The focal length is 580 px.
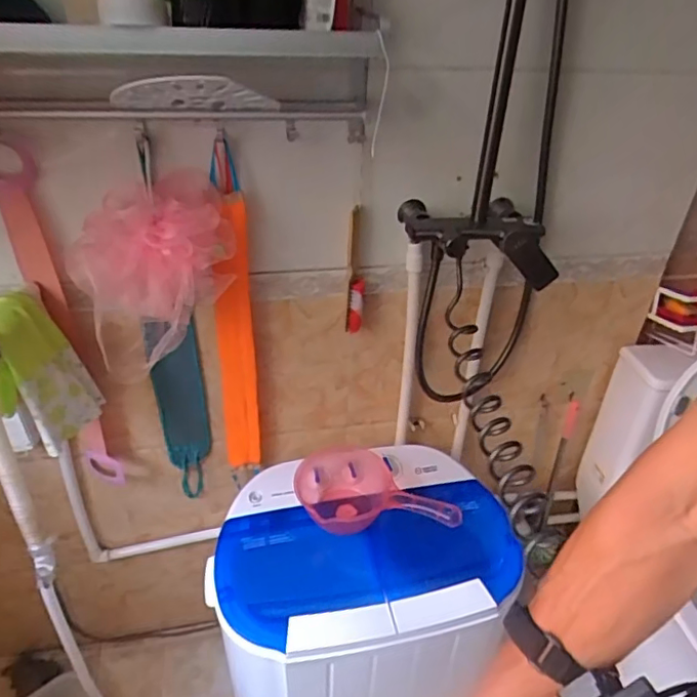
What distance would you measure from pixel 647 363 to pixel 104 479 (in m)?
1.00

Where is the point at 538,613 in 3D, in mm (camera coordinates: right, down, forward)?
(137, 190, 414)

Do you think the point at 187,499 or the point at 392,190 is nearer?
the point at 392,190

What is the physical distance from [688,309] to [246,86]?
2.874 ft

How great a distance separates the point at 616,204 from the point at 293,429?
2.154 feet

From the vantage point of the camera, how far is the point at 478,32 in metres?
0.77

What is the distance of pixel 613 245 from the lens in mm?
965

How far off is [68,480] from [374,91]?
2.633 feet

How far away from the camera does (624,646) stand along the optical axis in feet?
1.30

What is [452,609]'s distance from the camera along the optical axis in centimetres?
83.7

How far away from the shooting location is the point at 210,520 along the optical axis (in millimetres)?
1136

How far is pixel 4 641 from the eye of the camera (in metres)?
1.20

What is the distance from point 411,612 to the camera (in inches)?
32.69

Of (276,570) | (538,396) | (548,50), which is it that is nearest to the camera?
(548,50)

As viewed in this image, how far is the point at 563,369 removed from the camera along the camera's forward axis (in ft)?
3.70

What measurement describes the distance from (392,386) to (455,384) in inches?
4.48

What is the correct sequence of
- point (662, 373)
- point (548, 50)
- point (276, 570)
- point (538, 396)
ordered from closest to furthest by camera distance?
point (548, 50), point (276, 570), point (662, 373), point (538, 396)

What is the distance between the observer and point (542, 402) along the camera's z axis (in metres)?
1.15

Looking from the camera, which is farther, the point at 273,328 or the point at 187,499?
the point at 187,499

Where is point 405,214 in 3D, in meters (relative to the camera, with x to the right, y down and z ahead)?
(0.086, -0.201, 0.866)

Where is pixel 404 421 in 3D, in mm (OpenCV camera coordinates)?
(104, 137, 1076)

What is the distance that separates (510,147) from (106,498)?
35.35 inches

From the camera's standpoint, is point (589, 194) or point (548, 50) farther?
point (589, 194)
